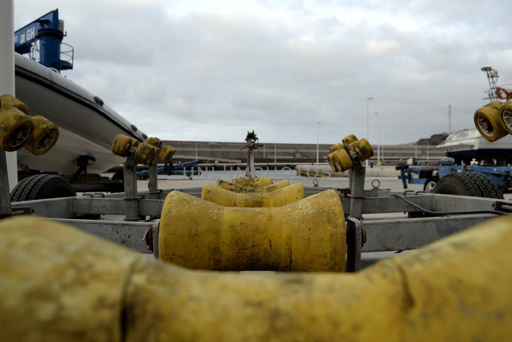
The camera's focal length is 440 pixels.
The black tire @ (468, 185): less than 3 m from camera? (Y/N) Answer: Y.
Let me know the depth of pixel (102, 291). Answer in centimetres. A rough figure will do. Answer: Approx. 52 cm.
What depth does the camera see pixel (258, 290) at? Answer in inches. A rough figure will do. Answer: Approx. 21 in.
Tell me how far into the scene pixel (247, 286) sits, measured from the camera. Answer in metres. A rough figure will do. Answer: Approx. 0.54 m.
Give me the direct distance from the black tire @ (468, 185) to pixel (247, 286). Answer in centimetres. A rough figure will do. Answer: Approx. 127 cm.
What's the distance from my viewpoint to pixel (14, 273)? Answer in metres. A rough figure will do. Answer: Approx. 0.51 m.
